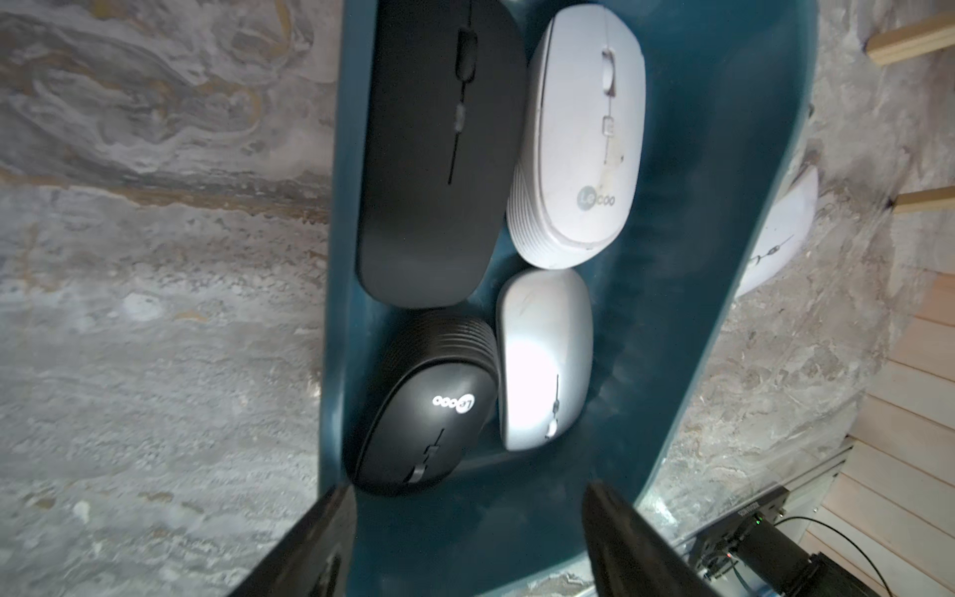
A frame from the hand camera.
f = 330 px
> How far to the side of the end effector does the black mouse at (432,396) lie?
left 0.6 inches
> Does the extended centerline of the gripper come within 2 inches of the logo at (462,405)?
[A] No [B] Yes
[B]
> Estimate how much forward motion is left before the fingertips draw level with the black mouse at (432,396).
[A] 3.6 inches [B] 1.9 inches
[B]
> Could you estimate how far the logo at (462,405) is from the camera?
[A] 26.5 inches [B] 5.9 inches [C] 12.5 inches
[B]
